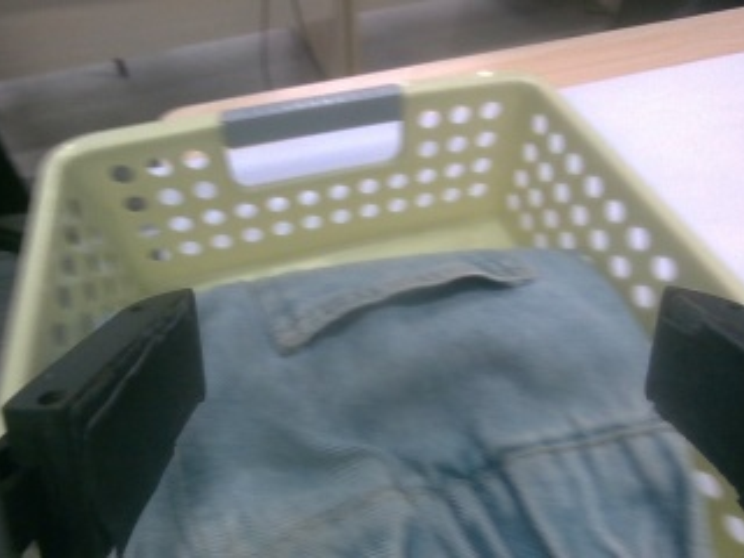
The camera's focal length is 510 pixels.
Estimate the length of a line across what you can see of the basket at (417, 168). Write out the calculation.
Actual size ≈ 21.2 cm
Edges: (21, 267), (649, 191)
Apparent size = √((649 − 21)² + (267 − 191)²) = 633 px
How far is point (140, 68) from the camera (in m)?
1.604
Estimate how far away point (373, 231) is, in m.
0.266
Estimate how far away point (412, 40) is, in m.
1.702
